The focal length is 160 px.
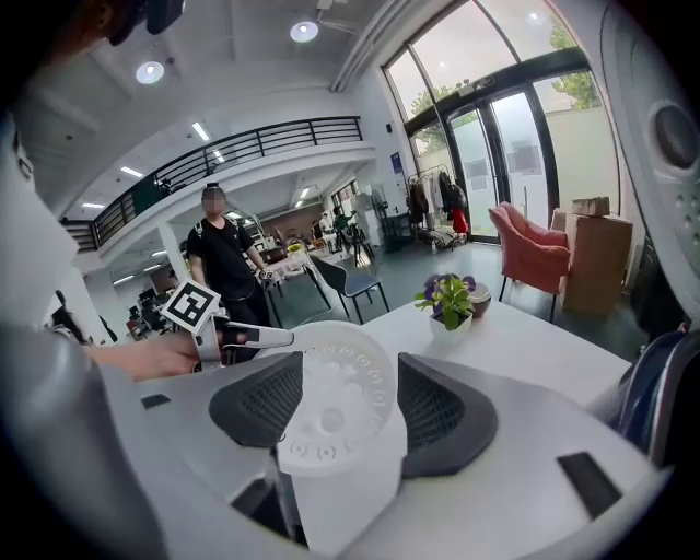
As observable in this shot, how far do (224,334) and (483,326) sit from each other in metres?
0.492

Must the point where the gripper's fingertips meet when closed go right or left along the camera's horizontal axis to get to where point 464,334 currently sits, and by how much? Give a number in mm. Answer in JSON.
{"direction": "right", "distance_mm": 243}

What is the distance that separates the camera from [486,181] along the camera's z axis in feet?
6.603

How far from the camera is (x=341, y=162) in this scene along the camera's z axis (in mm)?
3436

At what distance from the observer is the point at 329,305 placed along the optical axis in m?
2.040

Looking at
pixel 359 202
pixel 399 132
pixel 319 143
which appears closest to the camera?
pixel 399 132

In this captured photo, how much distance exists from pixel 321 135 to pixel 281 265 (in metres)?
3.529

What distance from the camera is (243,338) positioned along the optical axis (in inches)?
7.70

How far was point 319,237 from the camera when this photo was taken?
4748 millimetres

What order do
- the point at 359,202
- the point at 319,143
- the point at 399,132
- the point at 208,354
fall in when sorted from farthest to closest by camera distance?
1. the point at 359,202
2. the point at 319,143
3. the point at 399,132
4. the point at 208,354

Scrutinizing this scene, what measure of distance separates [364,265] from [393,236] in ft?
4.078

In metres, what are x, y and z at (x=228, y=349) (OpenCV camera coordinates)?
(-0.168, 0.104, 0.183)

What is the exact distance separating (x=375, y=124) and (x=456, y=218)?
2.964 metres

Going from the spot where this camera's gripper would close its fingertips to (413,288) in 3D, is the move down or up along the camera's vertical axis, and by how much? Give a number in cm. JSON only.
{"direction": "down", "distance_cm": 13.0}

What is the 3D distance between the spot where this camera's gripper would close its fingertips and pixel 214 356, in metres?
0.179

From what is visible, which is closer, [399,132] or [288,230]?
[399,132]

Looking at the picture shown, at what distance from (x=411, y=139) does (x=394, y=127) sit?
45.2cm

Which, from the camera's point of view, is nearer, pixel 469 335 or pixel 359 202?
pixel 469 335

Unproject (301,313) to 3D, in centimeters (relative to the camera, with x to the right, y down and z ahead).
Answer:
(-68.1, 55.3, 218.6)

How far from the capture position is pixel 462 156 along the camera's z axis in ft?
7.144

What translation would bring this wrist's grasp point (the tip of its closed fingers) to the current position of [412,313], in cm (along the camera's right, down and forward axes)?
(18.2, 6.1, 33.7)

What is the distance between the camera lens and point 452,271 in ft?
6.579

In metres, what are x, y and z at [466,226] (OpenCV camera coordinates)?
(1.931, -0.773, 2.378)

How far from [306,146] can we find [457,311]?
4412mm

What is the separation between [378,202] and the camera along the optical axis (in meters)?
3.532

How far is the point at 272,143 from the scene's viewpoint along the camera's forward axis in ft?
9.630
